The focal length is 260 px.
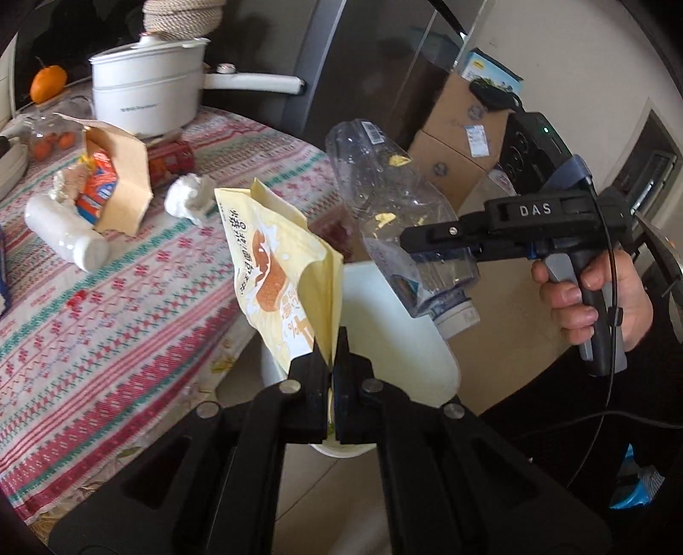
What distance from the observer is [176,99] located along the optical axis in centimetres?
31.5

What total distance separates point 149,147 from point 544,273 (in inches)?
17.15

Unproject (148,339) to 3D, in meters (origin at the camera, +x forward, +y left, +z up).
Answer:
(0.173, 0.150, -0.058)

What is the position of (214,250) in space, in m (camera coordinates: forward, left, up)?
(0.249, 0.119, 0.019)

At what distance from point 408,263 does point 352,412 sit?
4.92 inches

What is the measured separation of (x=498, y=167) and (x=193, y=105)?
7.667 ft

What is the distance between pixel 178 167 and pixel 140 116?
16.4 centimetres

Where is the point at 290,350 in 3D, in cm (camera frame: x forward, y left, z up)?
(13.7, 2.2, -4.4)

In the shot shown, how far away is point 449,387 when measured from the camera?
0.290 meters

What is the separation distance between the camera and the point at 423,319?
35.0cm

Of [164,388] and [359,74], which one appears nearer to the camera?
[164,388]

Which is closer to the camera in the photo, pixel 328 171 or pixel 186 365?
pixel 186 365

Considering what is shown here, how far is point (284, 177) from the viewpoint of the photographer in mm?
359

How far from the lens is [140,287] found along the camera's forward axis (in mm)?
197

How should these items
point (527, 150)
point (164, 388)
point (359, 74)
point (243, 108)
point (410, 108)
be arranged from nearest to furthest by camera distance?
point (527, 150), point (164, 388), point (359, 74), point (243, 108), point (410, 108)

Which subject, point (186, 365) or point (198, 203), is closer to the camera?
point (186, 365)

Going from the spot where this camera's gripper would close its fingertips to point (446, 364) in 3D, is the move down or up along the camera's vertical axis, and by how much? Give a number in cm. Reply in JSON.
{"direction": "down", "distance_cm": 9.5}

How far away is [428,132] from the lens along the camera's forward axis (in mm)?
908

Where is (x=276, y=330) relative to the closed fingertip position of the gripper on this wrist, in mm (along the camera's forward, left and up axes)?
(16, 31, 0)

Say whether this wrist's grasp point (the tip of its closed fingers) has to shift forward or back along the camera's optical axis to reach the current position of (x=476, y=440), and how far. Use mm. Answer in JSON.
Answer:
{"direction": "back", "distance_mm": 77}

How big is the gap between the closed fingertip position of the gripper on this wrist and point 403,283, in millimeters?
77

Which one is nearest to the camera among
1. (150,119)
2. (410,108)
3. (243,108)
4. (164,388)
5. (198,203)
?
(164,388)

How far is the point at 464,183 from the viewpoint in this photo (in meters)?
0.962

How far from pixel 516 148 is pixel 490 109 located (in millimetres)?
888

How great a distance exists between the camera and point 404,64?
59.6cm

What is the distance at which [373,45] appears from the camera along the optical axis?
44.6 centimetres

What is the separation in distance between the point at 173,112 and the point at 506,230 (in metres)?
0.487
